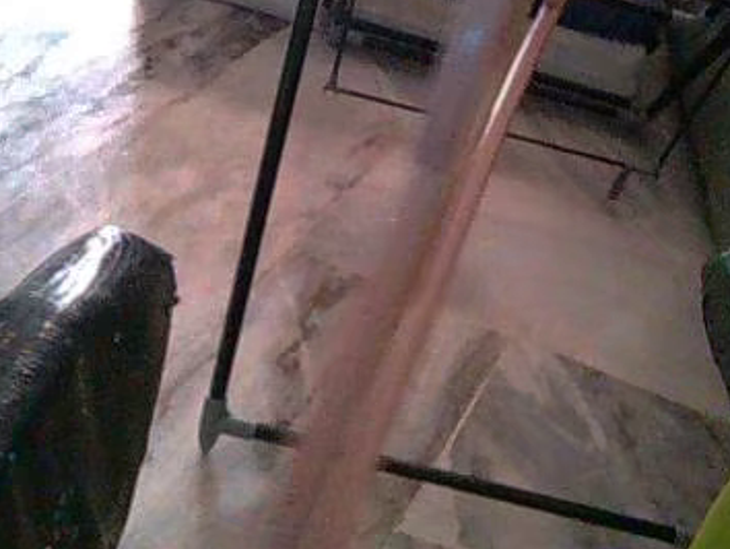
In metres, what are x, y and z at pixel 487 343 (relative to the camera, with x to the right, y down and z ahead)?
(0.152, 0.084, 1.039)

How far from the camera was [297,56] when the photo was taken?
0.69 metres

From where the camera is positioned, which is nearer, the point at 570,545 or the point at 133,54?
the point at 570,545

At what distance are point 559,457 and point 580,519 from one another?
8.6cm

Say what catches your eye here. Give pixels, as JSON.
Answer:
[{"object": "hanger", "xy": [438, 240]}]

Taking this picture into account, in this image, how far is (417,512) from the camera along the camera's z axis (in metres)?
0.88

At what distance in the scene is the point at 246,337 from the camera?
969 millimetres

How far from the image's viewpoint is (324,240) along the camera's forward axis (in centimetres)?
109.5

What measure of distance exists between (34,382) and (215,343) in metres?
0.90

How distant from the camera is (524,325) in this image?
3.515ft

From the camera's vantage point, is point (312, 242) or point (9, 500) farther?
point (312, 242)

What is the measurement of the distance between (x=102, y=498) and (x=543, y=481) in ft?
2.98

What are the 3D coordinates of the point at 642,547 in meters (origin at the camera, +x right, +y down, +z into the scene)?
(0.298, 0.292, 0.917)

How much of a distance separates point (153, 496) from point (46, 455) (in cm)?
80.6

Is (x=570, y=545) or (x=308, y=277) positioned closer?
(x=570, y=545)

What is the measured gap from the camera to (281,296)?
40.09 inches

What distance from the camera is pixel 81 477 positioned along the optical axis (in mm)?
76

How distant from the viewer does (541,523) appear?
2.974 feet
